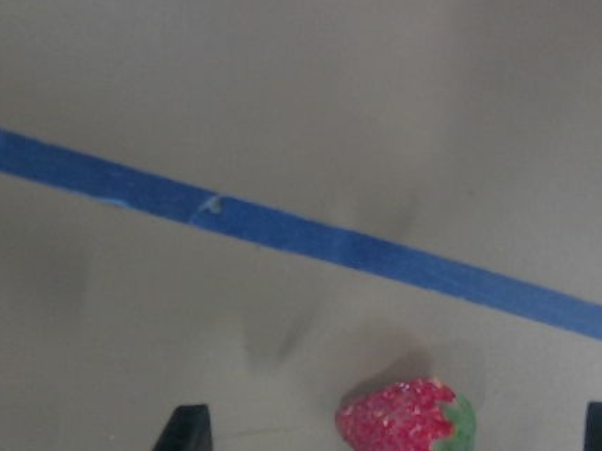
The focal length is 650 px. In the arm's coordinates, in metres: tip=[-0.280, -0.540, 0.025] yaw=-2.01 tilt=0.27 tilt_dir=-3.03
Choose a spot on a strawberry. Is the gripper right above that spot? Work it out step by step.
Strawberry: at (411, 429)
Where the gripper would land: (394, 420)
Offset right in the picture ~ 0.003 m
Offset up in the picture ~ -0.002 m
Picture right, in the arm's axes = (cos(yaw), sin(yaw)) = (cos(-2.01), sin(-2.01)) = (-0.425, -0.905)
Picture up, in the arm's axes = (-sin(yaw), cos(yaw)) = (0.905, -0.425)
Move = offset right * picture right + offset up * picture up = 0.003 * (-0.425, -0.905) + (-0.002) * (0.905, -0.425) = (-0.003, -0.002) m
Goal = tip + move = (-0.280, -0.540) + (-0.003, -0.002) = (-0.283, -0.542) m
Length of the move = sqrt((-0.003)**2 + (-0.002)**2) = 0.004 m
Lined up (within 0.02 m)? 0.004 < 0.02, so yes
